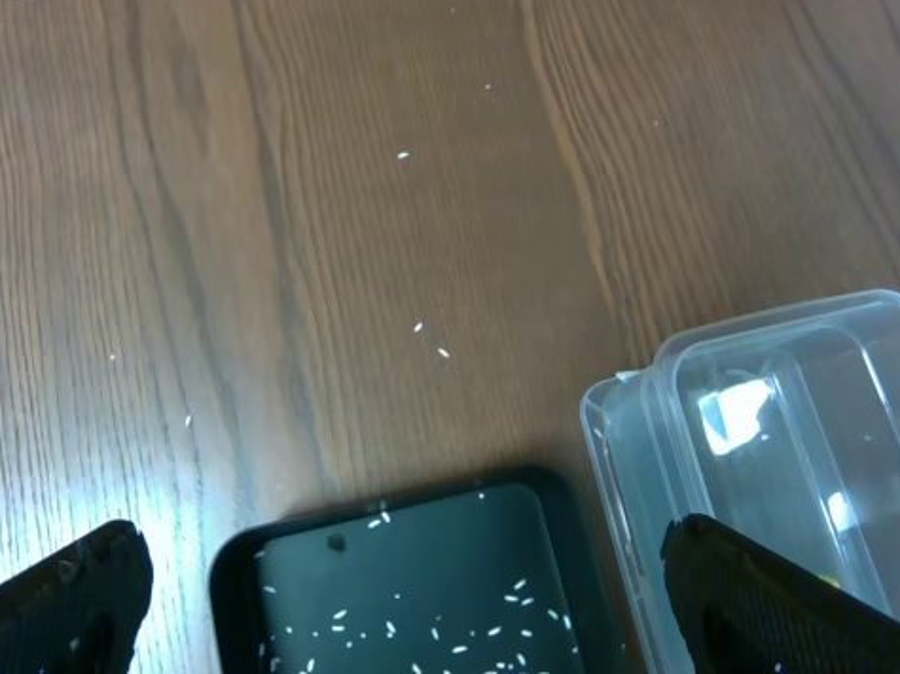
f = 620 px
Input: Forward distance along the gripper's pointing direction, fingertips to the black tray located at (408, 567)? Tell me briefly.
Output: It's 0.171 meters.
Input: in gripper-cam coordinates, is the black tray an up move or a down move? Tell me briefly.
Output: I'd say down.
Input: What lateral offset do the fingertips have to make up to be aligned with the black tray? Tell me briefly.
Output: About 0.003 meters to the right.
